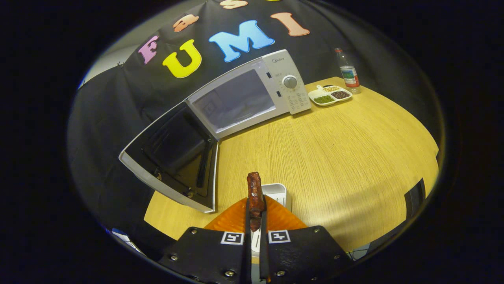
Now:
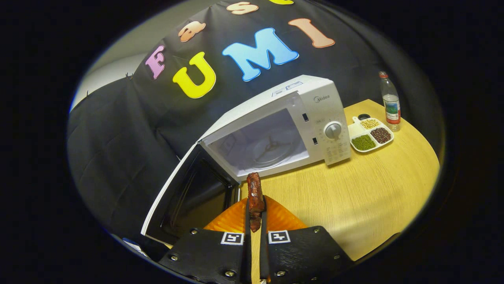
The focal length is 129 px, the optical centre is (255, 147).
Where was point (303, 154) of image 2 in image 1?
[271, 108]
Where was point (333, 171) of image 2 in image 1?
[297, 119]
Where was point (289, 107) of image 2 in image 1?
[256, 68]
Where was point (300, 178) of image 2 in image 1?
[270, 128]
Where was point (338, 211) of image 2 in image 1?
[304, 144]
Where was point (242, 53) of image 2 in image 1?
[226, 40]
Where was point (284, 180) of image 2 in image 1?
[257, 132]
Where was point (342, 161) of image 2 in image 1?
[305, 111]
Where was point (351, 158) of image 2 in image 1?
[312, 109]
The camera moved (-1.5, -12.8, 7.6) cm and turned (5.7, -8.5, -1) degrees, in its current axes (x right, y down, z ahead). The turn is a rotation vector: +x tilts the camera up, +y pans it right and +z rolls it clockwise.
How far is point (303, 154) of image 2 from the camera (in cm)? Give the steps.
Same point in image 1: (271, 108)
Lens distortion: too large to triangulate
Estimated depth ≈ 33.5 cm
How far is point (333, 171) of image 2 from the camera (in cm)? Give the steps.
Same point in image 1: (297, 119)
Lens distortion: too large to triangulate
Estimated depth ≈ 28.6 cm
